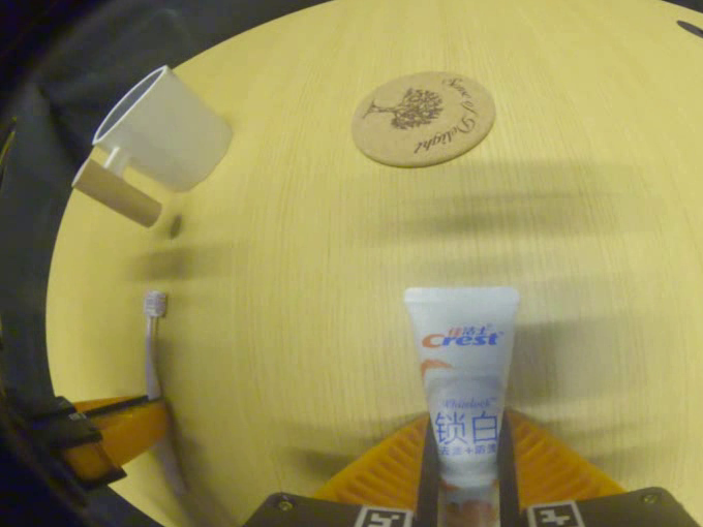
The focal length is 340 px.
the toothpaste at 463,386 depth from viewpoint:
0.115 metres
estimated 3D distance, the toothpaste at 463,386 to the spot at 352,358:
0.068 metres
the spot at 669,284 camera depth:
0.114 metres
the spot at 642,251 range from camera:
0.125 metres
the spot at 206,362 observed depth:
0.203 metres
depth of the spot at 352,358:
0.167 metres
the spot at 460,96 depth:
0.190 metres
